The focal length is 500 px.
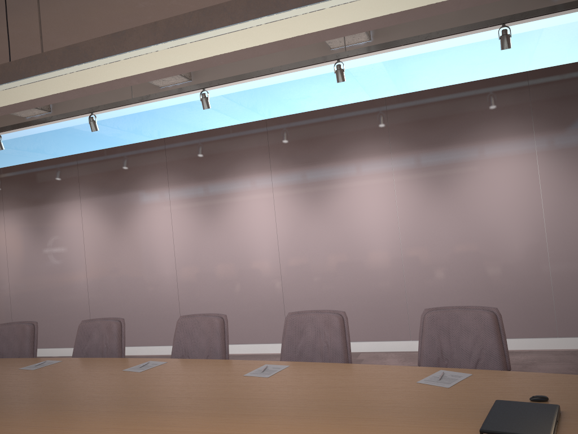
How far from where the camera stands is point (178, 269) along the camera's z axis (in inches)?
275

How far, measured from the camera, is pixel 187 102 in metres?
7.31

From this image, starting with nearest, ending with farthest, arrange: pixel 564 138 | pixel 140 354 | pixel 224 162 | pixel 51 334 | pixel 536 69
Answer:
1. pixel 564 138
2. pixel 536 69
3. pixel 224 162
4. pixel 140 354
5. pixel 51 334

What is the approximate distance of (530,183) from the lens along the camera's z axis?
5.48m

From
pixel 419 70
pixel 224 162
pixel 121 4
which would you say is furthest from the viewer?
pixel 224 162

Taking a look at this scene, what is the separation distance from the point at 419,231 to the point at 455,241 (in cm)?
42

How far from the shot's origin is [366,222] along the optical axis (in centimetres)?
609

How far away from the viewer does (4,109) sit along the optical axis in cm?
523

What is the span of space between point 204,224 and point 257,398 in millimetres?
4647

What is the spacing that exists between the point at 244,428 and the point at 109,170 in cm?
610

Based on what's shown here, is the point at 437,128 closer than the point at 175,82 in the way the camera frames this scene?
Yes

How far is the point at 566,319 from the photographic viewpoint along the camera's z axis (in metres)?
5.36

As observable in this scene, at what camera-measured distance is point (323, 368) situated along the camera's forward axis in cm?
278

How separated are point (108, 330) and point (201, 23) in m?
2.87

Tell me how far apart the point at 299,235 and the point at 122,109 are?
3.54 m

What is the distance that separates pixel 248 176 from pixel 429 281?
265 centimetres

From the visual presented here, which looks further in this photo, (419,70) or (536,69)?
(419,70)

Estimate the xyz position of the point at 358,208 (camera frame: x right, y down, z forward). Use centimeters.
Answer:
(85, -10, 612)

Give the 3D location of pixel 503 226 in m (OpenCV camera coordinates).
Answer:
(2.39, 0.10, 5.57)

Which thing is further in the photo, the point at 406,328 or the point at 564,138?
the point at 406,328

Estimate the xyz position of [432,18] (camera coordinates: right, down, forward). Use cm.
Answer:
(167, -231, 584)

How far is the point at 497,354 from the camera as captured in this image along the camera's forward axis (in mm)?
2904

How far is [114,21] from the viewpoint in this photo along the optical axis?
3.47 meters
